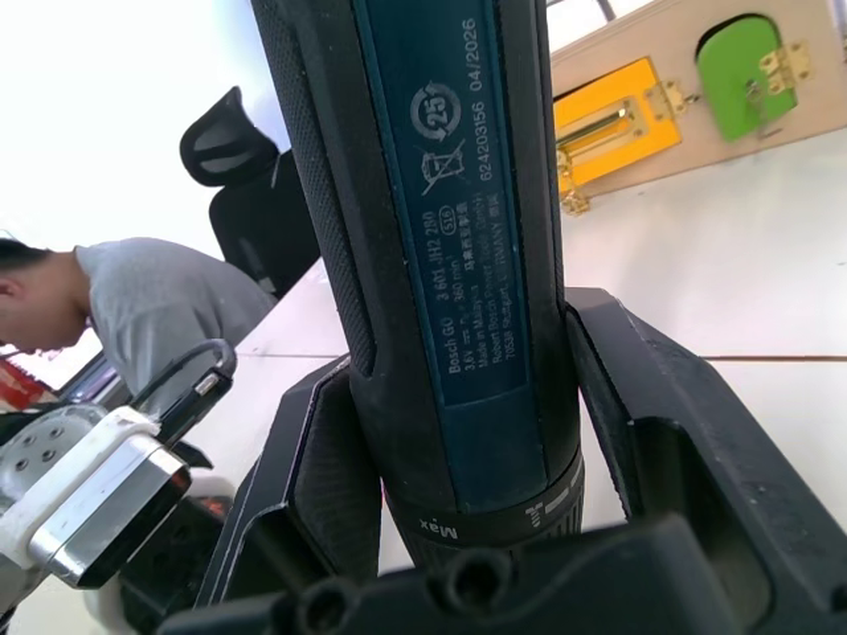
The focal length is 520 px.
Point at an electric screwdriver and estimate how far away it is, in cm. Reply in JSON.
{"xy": [416, 105], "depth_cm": 5.7}
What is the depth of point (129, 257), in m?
0.884
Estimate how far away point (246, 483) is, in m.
0.065
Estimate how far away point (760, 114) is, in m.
0.344
